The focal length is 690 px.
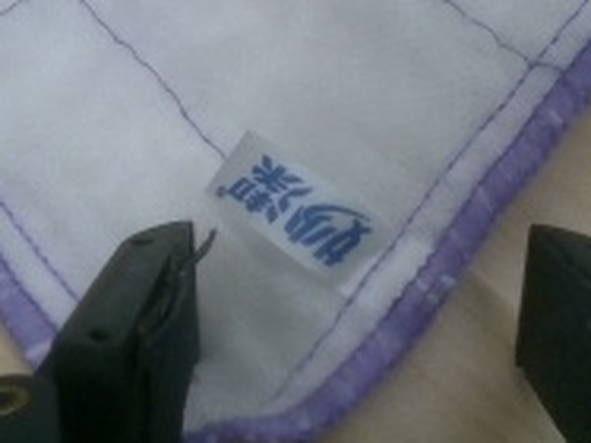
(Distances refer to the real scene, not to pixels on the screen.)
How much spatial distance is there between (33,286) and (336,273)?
0.043 m

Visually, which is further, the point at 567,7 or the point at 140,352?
the point at 567,7

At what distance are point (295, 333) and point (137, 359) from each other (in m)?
0.028

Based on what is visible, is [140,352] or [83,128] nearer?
[140,352]

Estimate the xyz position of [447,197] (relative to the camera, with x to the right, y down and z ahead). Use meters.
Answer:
(0.024, -0.004, 0.108)

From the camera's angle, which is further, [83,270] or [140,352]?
[83,270]

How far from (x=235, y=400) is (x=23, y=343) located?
31 millimetres

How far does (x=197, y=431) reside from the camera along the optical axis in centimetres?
9.6

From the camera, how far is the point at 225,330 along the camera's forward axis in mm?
95

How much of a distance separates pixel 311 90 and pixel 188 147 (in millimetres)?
22

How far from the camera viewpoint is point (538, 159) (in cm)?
12.0

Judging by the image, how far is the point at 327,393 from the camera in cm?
9.5

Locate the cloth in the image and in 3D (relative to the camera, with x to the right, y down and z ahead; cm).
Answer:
(260, 23), at (-0.6, -3.5, 12.1)

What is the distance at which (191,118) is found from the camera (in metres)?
0.111

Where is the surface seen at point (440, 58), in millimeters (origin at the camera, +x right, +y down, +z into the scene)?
(23, -26, 111)

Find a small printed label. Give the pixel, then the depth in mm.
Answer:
(295, 210), 97 mm

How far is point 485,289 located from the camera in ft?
0.372

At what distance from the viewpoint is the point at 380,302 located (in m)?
0.094

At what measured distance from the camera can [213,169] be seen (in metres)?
0.104
